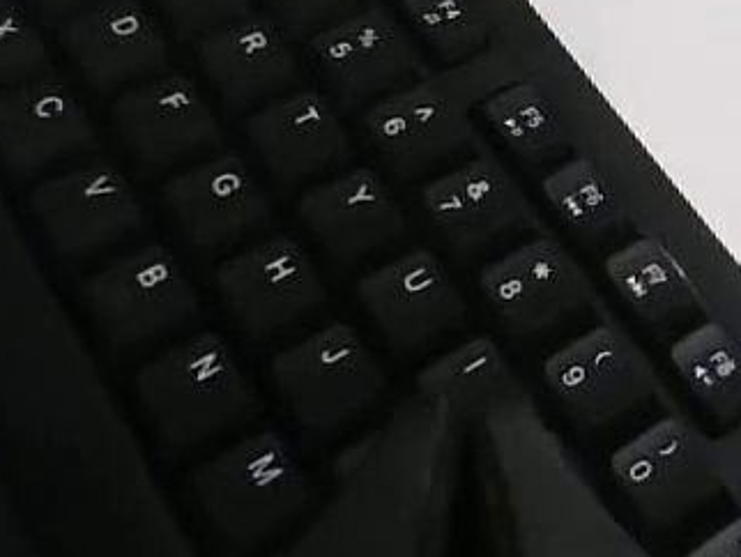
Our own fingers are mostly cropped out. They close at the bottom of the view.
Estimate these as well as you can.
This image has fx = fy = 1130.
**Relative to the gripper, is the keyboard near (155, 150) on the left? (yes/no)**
yes

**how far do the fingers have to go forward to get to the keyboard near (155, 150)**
around 0.092 m

